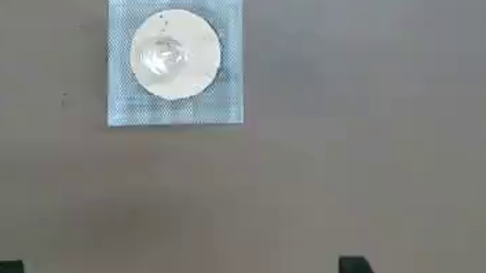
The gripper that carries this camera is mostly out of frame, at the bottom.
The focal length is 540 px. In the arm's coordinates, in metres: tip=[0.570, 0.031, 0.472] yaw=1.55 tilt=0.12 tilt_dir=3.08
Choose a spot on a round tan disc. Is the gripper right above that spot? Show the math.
Round tan disc: pixel (176, 46)
Spot straight below the gripper: (209, 122)
Offset right in the picture: about -0.027 m
Offset up in the picture: about 0.081 m
Picture right, in the arm's axes = (cos(yaw), sin(yaw)) = (cos(1.55), sin(1.55)) = (0.021, 1.000)
Picture up, in the arm's axes = (-sin(yaw), cos(yaw)) = (-1.000, 0.021)
Move = offset right * picture right + offset up * picture up = -0.027 * (0.021, 1.000) + 0.081 * (-1.000, 0.021) = (-0.082, -0.025) m
Target = tip + move = (0.570, 0.031) + (-0.082, -0.025) = (0.488, 0.006) m
Length of the move = sqrt((-0.082)^2 + (-0.025)^2) = 0.086 m
Lined up (within 0.02 m)? 0.086 >= 0.02, so no
